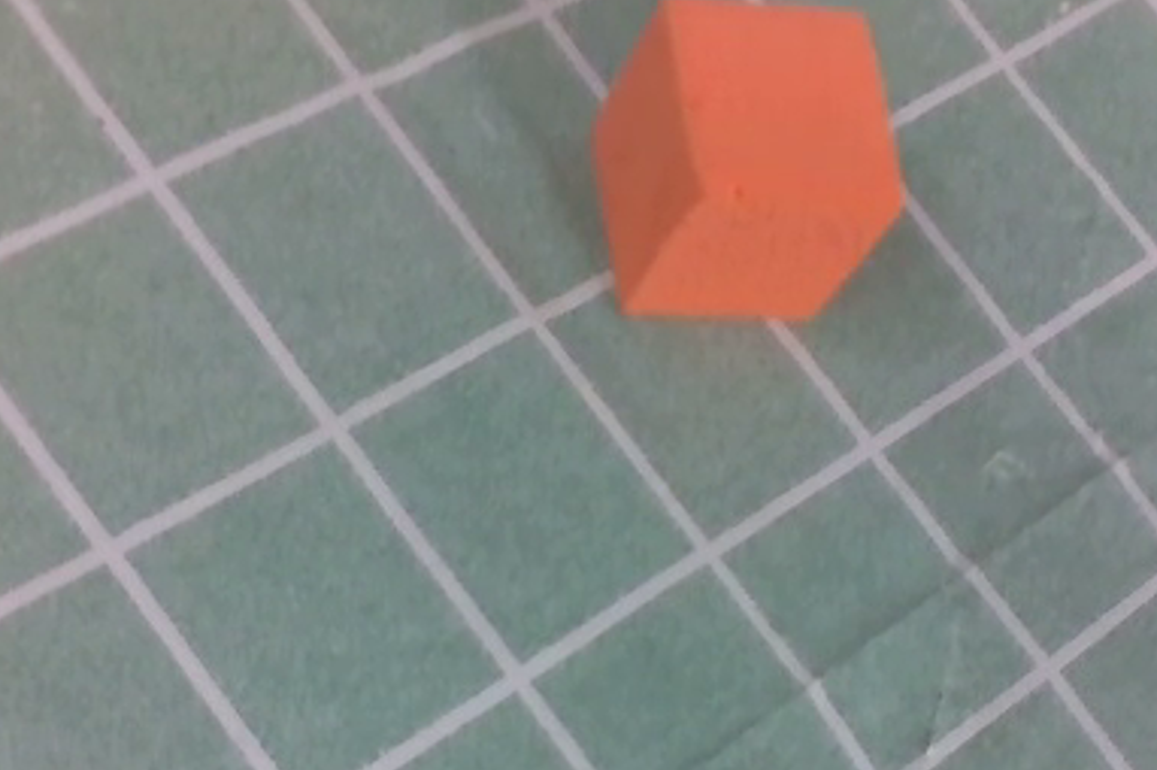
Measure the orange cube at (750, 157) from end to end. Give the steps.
Actual span ≈ 5.1 cm
Endpoints: (741, 317), (759, 2)
Apparent span = √((759 − 741)² + (317 − 2)²) = 316 px
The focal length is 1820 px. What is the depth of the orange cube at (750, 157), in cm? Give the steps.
Depth = focal length × actual span / apparent span = 1820 × 5.1 / 316 = 29.4 cm
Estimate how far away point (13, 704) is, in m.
0.257
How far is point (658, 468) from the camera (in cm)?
30.4
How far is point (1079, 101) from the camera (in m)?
0.364
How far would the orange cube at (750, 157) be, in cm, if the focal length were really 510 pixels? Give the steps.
Depth = focal length × actual span / apparent span = 510 × 5.1 / 316 = 8.2 cm
